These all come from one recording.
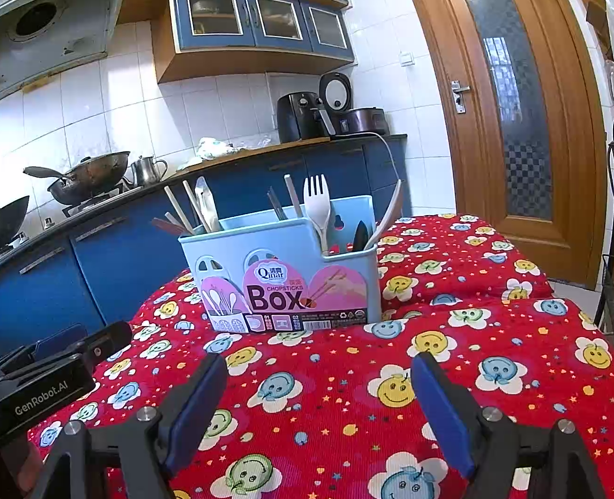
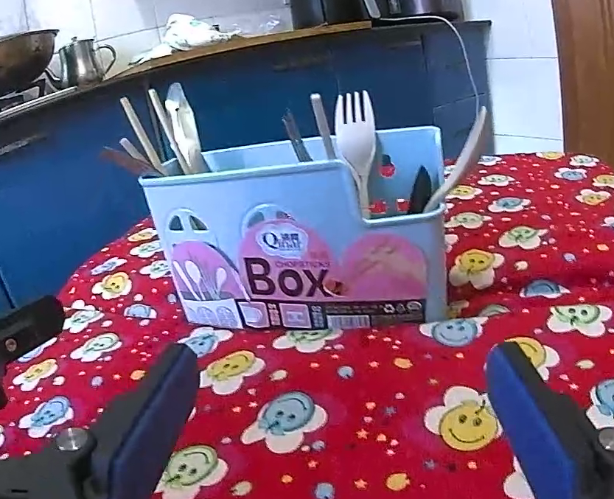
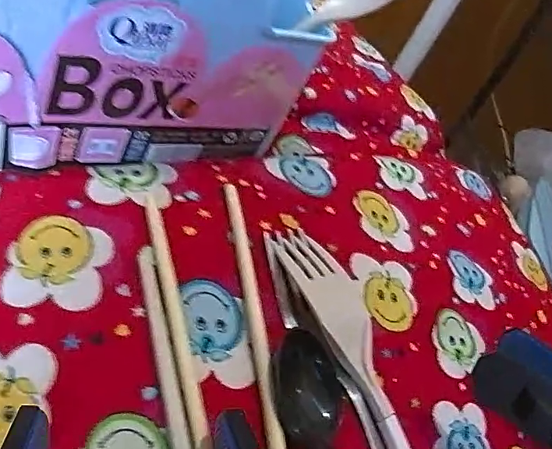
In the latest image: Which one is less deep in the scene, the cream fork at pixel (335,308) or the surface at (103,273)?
surface at (103,273)

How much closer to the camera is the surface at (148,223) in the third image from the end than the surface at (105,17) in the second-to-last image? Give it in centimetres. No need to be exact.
39

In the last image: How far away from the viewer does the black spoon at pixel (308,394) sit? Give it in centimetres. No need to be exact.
15

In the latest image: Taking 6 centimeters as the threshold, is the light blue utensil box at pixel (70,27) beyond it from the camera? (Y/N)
Y

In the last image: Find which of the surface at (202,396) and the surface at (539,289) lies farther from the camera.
surface at (539,289)

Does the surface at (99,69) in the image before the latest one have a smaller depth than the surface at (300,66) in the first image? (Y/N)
Y

